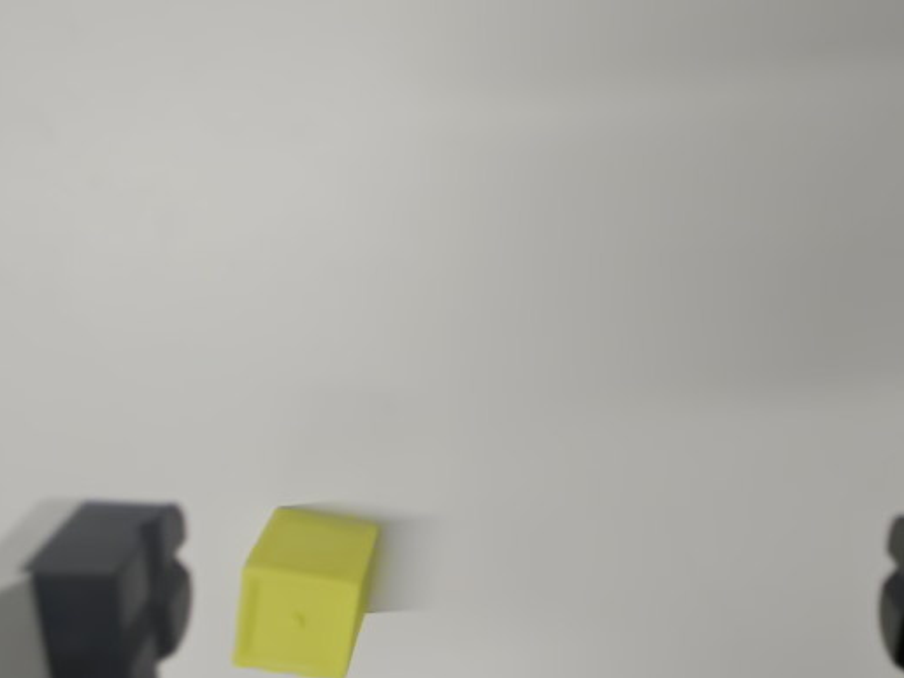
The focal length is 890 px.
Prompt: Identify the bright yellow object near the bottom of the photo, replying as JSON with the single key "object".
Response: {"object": "cube"}

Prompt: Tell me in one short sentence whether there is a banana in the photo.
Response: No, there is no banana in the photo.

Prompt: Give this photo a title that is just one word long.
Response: Cube

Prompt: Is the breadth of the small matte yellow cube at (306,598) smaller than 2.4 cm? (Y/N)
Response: N

